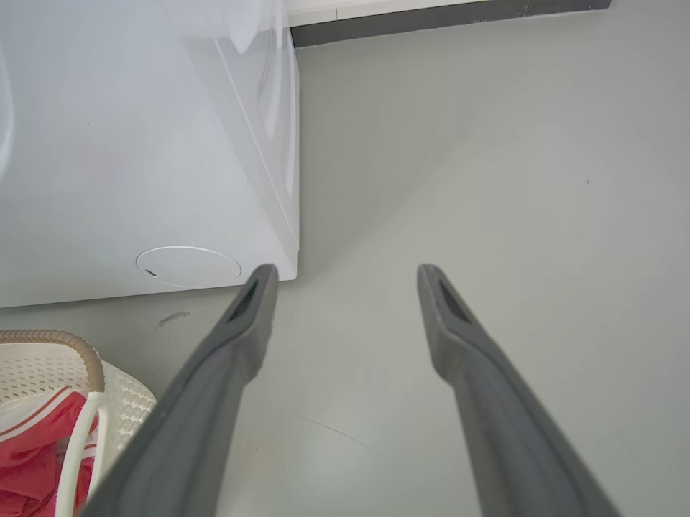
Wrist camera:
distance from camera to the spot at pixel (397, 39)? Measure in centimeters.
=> 74.7 centimeters
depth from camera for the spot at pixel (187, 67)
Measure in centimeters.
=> 20.3 centimeters
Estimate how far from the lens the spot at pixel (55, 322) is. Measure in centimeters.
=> 49.1 centimeters
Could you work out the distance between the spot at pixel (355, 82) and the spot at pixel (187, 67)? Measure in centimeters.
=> 55.9 centimeters
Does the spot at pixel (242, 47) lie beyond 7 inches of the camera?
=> Yes
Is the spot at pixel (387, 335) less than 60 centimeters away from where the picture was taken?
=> Yes
